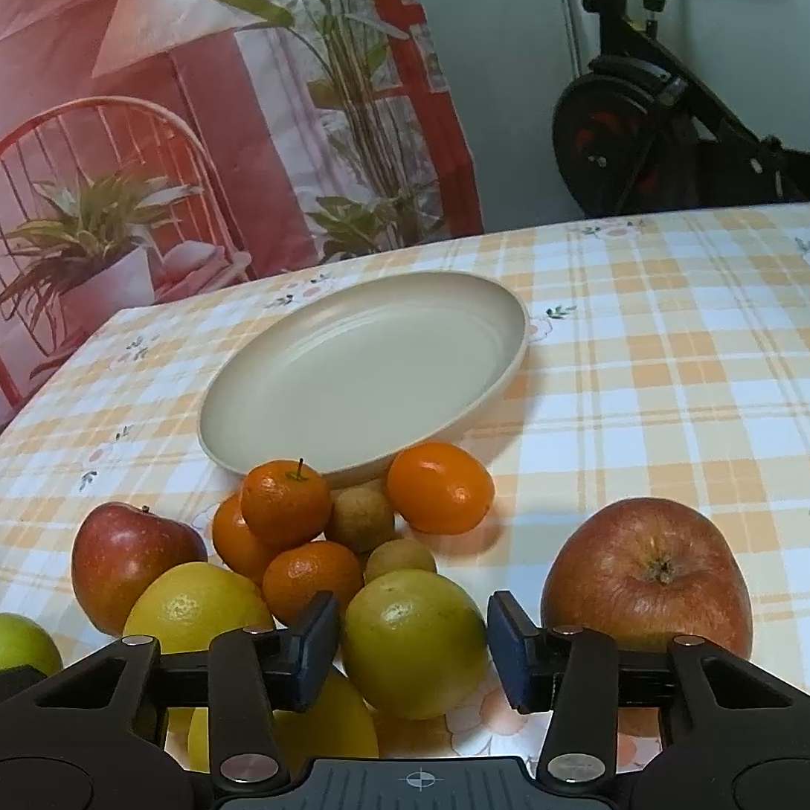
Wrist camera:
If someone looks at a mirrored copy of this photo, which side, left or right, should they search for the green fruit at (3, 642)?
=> right
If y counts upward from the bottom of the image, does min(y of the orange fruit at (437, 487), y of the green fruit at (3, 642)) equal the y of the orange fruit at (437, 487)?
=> no
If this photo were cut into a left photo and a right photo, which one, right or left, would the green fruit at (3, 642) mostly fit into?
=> left
